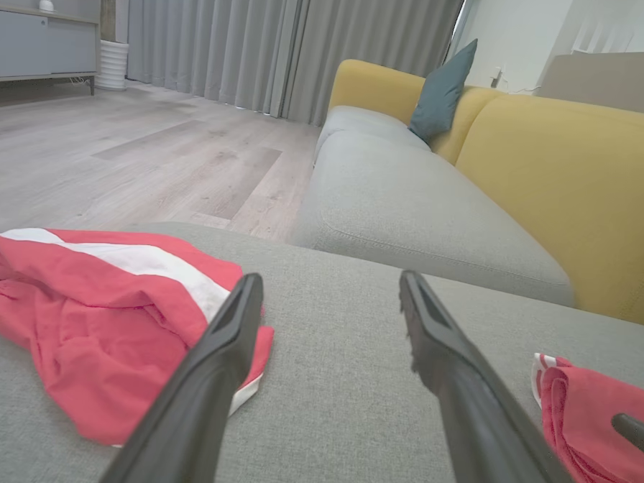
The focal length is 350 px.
What's the length of the vector from the surface at (1, 174) to the surface at (226, 121), in feet? A rough figure will do.
6
In this picture, how far from the camera is the surface at (432, 154), in feet? A rough figure will do.
5
Please report the distance between the lens and the surface at (226, 121). (Unit: feet) A rough figure will do.
9
What's the camera depth reading for the surface at (268, 185), in feet? A rough figure will do.
6
ok so the surface at (1, 174) and the surface at (14, 420), which one is further away from the camera in this shot
surface at (1, 174)
Now find how far the surface at (14, 420) is from the surface at (124, 0). (Unit: feet) A rough figure will do.
13
Find the real distance, not the image one, between the surface at (71, 20) and the surface at (268, 185). (Unit: feet) A rough figure will do.
6
Can you tell me which is farther away, the surface at (71, 20) or the surface at (124, 0)?
surface at (124, 0)
